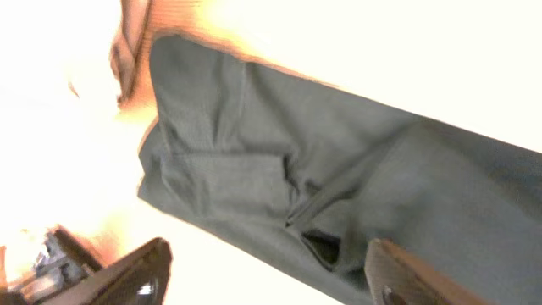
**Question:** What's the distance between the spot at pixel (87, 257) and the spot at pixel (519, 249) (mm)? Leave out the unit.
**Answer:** 535

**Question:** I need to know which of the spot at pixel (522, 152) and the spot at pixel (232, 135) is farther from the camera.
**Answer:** spot at pixel (232, 135)

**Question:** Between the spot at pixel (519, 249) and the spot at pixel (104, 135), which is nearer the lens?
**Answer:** spot at pixel (519, 249)

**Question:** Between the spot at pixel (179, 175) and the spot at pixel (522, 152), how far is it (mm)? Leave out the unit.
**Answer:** 305

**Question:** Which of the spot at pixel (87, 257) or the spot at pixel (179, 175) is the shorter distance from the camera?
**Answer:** spot at pixel (179, 175)

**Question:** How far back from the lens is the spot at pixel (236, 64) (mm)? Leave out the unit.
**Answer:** 275

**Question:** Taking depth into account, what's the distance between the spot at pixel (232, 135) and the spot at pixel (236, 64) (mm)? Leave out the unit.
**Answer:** 71

